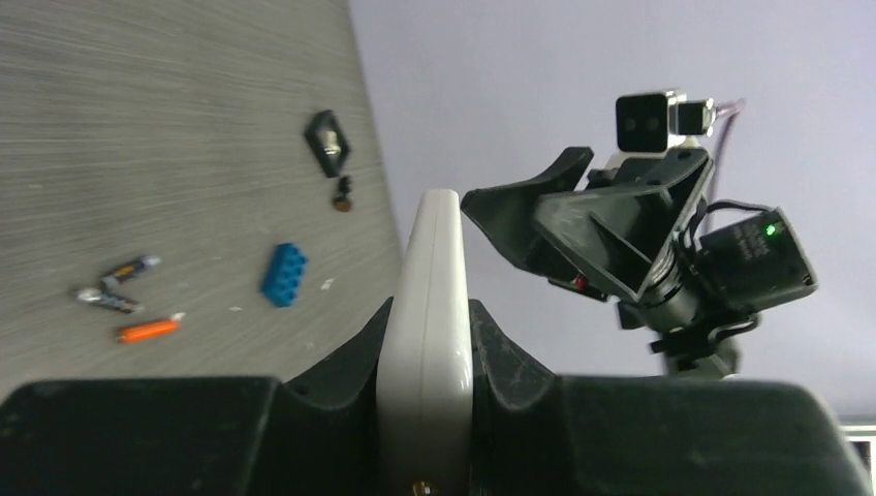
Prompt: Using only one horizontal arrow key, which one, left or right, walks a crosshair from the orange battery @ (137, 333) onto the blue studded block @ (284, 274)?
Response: right

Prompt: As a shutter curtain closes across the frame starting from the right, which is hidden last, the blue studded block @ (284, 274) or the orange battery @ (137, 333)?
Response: the orange battery

